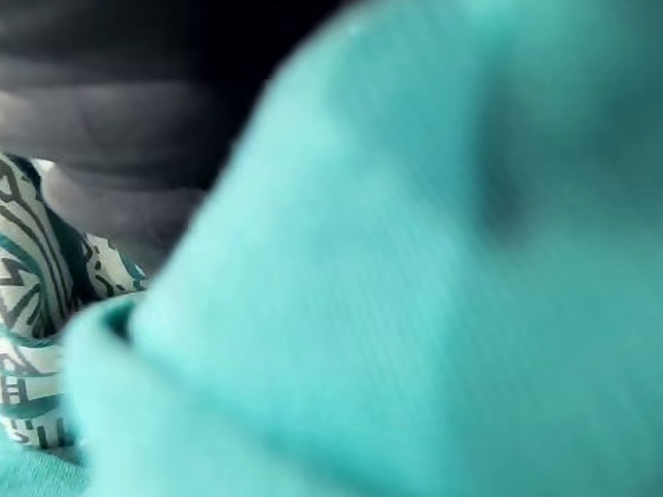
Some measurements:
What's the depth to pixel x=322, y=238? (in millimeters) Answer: 61
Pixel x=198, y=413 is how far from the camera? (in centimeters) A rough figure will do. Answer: 4
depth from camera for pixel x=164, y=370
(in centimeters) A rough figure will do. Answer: 4
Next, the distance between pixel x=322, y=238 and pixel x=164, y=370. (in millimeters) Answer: 28
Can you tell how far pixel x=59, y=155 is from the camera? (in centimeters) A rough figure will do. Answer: 7
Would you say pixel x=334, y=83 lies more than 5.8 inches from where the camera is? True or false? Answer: false
